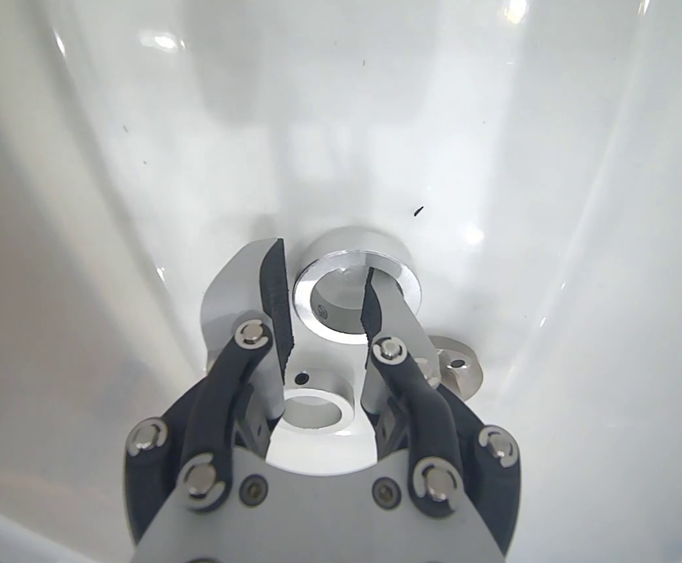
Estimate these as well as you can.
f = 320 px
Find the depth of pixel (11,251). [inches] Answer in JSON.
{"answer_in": 4.0}
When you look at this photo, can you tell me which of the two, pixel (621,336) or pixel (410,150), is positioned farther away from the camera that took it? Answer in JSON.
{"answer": "pixel (621,336)"}
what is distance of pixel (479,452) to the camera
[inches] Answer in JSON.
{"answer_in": 2.9}
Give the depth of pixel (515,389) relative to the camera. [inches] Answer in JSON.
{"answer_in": 7.3}
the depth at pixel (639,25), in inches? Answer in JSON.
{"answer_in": 3.2}
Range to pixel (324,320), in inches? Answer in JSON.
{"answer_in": 5.3}
